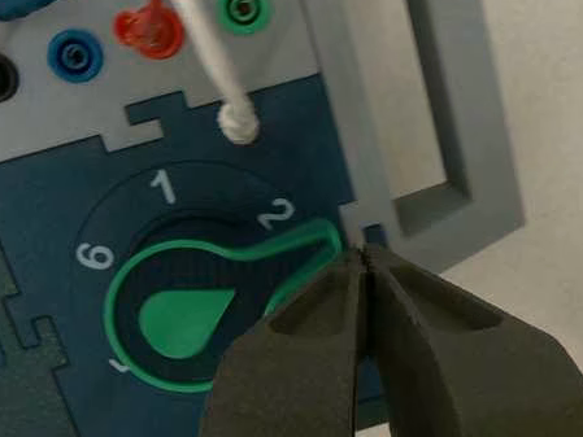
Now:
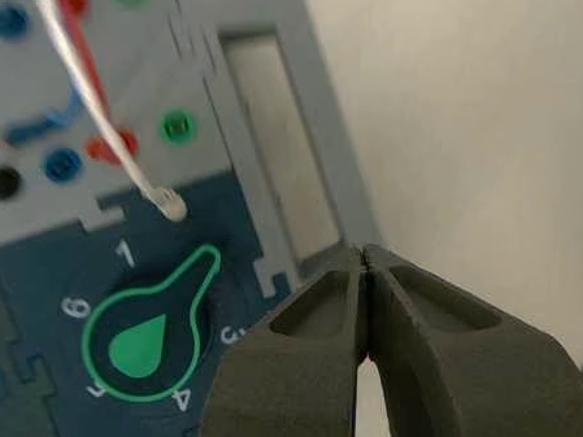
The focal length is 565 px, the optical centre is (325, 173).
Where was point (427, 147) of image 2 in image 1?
[543, 65]
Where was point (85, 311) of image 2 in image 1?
[107, 262]
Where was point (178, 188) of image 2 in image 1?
[241, 98]
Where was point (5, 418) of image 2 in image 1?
[2, 392]
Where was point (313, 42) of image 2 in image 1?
out of view
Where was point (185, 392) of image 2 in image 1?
hidden
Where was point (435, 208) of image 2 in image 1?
[544, 144]
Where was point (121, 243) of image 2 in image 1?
[158, 172]
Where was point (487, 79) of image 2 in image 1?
out of view
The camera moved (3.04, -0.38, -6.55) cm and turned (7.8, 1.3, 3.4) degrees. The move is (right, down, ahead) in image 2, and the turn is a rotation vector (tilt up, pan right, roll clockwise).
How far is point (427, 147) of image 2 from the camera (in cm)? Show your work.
Match in image 1: (543, 65)
Lens distortion: small
Without the rotation = (543, 65) rotated by (-7.8, -1.3, -3.4) degrees = (520, 132)
Disparity in x = 520 - 427 = 93 px
Pixels from centre = 520 - 325 = 195 px
Depth = (focal length · move right - pixels from centre · move ahead) / disparity = (565 · 3.04 - 195 · (-6.55)) / 93 = (1717.6 - (-1277.25)) / 93 = 2994.85 / 93 = 32.2 cm
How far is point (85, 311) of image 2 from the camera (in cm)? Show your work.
Match in image 1: (107, 262)
Lens distortion: small
Without the rotation = (107, 262) rotated by (-7.8, -1.3, -3.4) degrees = (93, 358)
Disparity in y = 358 - 311 = 47 px
Pixels from centre = 358 - 173 = 185 px
Depth = (focal length · move down - pixels from centre · move ahead) / disparity = (565 · (-0.38) - 185 · (-6.55)) / 47 = (-214.7 - (-1211.75)) / 47 = 997.05 / 47 = 21.2 cm
